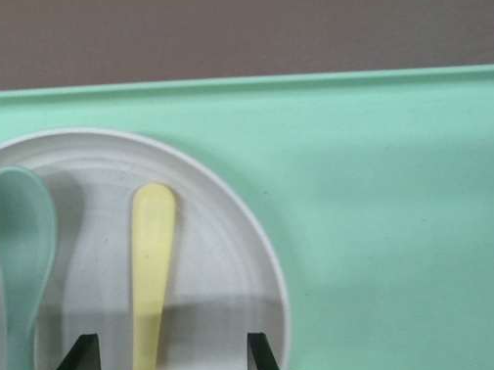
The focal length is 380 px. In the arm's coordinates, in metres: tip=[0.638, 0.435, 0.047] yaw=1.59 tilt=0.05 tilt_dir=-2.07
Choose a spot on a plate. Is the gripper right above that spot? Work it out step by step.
Plate: at (227, 292)
Spot straight below the gripper: (180, 313)
Offset right in the image ≈ 0.025 m
Offset up in the image ≈ 0.012 m
Image right, in the arm's axes = (cos(yaw), sin(yaw)) = (cos(1.59), sin(1.59)) = (-0.019, 1.000)
Image up, in the arm's axes = (-sin(yaw), cos(yaw)) = (-1.000, -0.019)
Move = offset right * image right + offset up * image up = 0.025 * (-0.019, 1.000) + 0.012 * (-1.000, -0.019) = (-0.012, 0.025) m
Target = tip + move = (0.638, 0.435) + (-0.012, 0.025) = (0.626, 0.460) m
Distance to move = sqrt((-0.012)^2 + 0.025^2) = 0.028 m
Lined up (within 0.02 m)? 0.028 >= 0.02, so no
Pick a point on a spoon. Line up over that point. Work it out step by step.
Spoon: at (16, 202)
Spot straight below the gripper: (180, 313)
Offset right in the image ≈ -0.080 m
Offset up in the image ≈ 0.064 m
Image right, in the arm's axes = (cos(yaw), sin(yaw)) = (cos(1.59), sin(1.59)) = (-0.019, 1.000)
Image up, in the arm's axes = (-sin(yaw), cos(yaw)) = (-1.000, -0.019)
Move = offset right * image right + offset up * image up = -0.080 * (-0.019, 1.000) + 0.064 * (-1.000, -0.019) = (-0.062, -0.081) m
Target = tip + move = (0.638, 0.435) + (-0.062, -0.081) = (0.576, 0.354) m
Distance to move = sqrt((-0.062)^2 + (-0.081)^2) = 0.102 m
Lined up before the move (within 0.02 m)? 0.102 >= 0.02, so no
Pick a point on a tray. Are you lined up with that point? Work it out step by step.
Tray: at (370, 174)
Spot straight below the gripper: (180, 313)
Offset right in the image ≈ 0.101 m
Offset up in the image ≈ 0.074 m
Image right, in the arm's axes = (cos(yaw), sin(yaw)) = (cos(1.59), sin(1.59)) = (-0.019, 1.000)
Image up, in the arm's axes = (-sin(yaw), cos(yaw)) = (-1.000, -0.019)
Move = offset right * image right + offset up * image up = 0.101 * (-0.019, 1.000) + 0.074 * (-1.000, -0.019) = (-0.076, 0.100) m
Target = tip + move = (0.638, 0.435) + (-0.076, 0.100) = (0.562, 0.535) m
Distance to move = sqrt((-0.076)^2 + 0.100^2) = 0.126 m
Lined up (within 0.02 m)? 0.126 >= 0.02, so no
